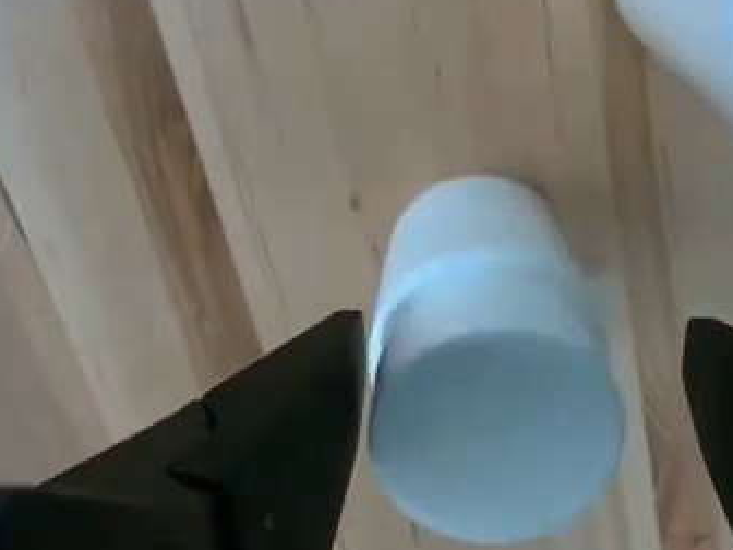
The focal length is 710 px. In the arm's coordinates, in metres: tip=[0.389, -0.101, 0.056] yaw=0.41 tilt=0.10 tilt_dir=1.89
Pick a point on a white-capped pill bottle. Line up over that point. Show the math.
White-capped pill bottle: at (489, 367)
Spot straight below the gripper: (537, 354)
Error right in the picture ≈ -0.008 m
Error up in the picture ≈ 0.005 m
Picture right, in the arm's axes = (cos(yaw), sin(yaw)) = (cos(0.41), sin(0.41)) = (0.917, 0.399)
Picture up, in the arm's axes = (-sin(yaw), cos(yaw)) = (-0.399, 0.917)
Move = error right × picture right + error up × picture up = -0.008 × (0.917, 0.399) + 0.005 × (-0.399, 0.917) = (-0.009, 0.001) m
New position = tip + move = (0.389, -0.101) + (-0.009, 0.001) = (0.380, -0.100) m
Distance to move = √((-0.009)² + 0.001²) = 0.009 m
Lined up to begin with (within 0.02 m)? 0.009 < 0.02, so yes
